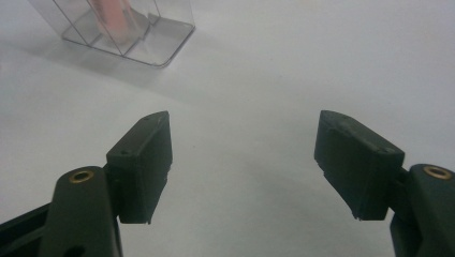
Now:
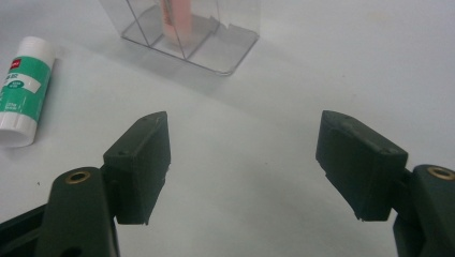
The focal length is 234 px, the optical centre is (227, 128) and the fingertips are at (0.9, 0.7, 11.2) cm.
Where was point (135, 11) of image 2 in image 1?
[66, 11]
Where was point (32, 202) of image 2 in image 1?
out of view
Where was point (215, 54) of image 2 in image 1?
[147, 47]
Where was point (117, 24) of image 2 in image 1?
[54, 25]
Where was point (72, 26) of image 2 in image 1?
[11, 30]
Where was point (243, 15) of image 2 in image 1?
[177, 9]
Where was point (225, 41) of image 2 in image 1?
[160, 34]
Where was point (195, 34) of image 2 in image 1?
[133, 31]
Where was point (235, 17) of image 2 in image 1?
[170, 11]
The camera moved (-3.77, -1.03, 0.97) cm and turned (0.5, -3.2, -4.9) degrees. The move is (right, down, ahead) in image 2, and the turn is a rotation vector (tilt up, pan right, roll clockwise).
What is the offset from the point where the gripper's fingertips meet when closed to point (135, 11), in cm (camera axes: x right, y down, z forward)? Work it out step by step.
In image 1: (66, 11)
Lens distortion: small
Corrected for the turn = (66, 11) rotated by (-0.5, 3.2, 4.9) degrees = (95, 5)
Parallax in x = 95 − 135 = -40 px
Pixels from centre = 95 − 227 = -132 px
Depth = (focal length × move right − pixels from centre × move ahead) / parallax = (234 × (-3.77) − (-132) × 0.97) / (-40) = (-882.18 − (-128.04)) / (-40) = -754.14 / (-40) = 18.9 cm
Right of the camera ≈ -7.4 cm
Down from the camera ≈ -9.6 cm
Offset = (right, down, depth) − fingertips = (-7.4, -9.6, 18.9) − (0.9, 0.7, 11.2) = (-8.3, -10.3, 7.7) cm
If I closed now, would that point be between the fingertips? no
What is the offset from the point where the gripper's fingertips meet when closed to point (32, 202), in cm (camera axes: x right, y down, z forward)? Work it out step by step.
In image 1: out of view, so can't triangulate
Depth ≈ 14.6 cm
Right of the camera ≈ -12.3 cm
Down from the camera ≈ 4.7 cm
Offset = (right, down, depth) − fingertips = (-12.3, 4.7, 14.6) − (0.9, 0.7, 11.2) = (-13.2, 4.0, 3.4) cm
If I closed now, would that point be between the fingertips? no
